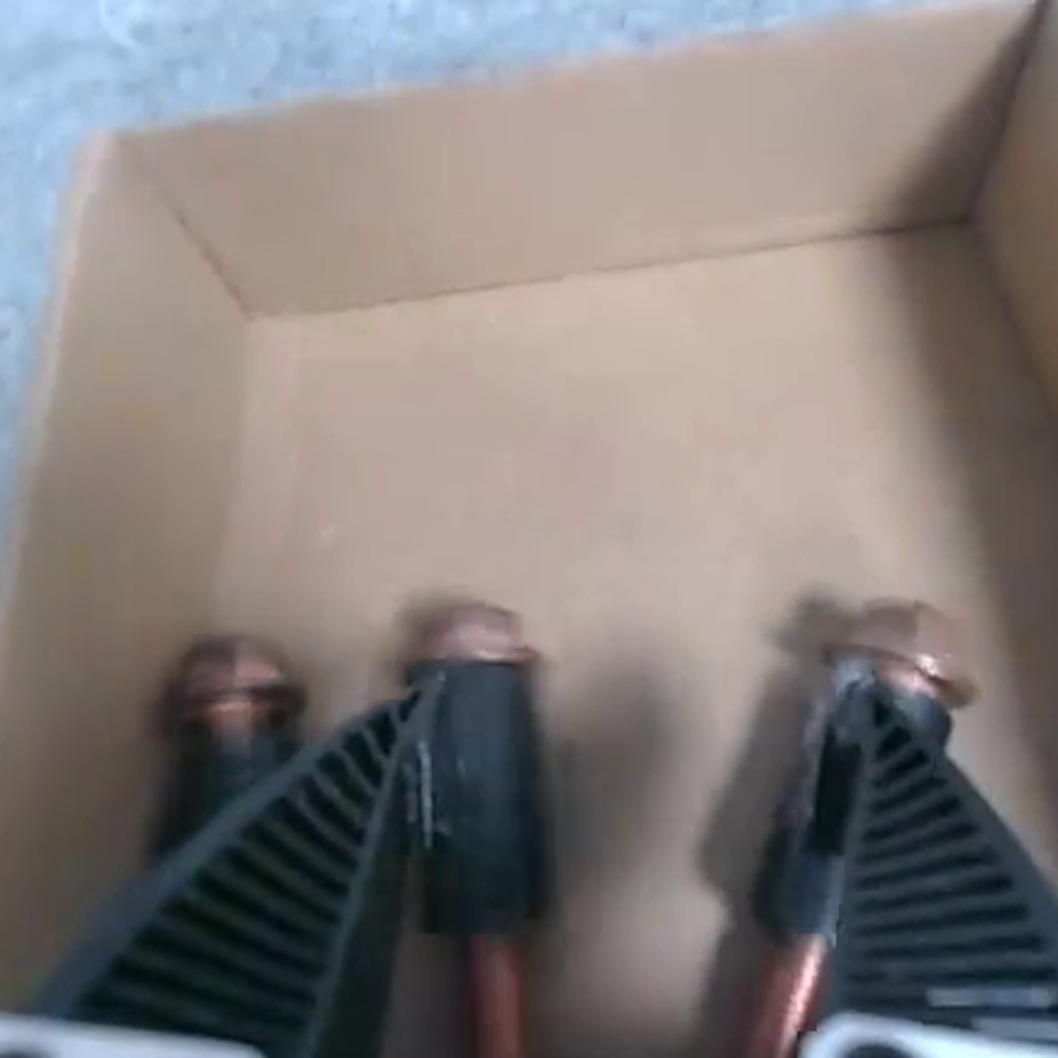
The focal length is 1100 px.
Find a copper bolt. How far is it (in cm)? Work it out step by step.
Location: (910, 644)
Edges: (854, 621), (970, 670)
Apparent size = √((970 − 854)² + (670 − 621)²) = 126 px
Real size ≈ 1.7 cm
Depth = focal length × real size ÷ apparent size = 1100 × 1.7 ÷ 126 = 14.8 cm
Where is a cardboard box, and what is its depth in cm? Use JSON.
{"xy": [674, 352], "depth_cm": 20.6}
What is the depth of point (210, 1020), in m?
0.079
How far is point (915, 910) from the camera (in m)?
0.091
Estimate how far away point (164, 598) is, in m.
0.170
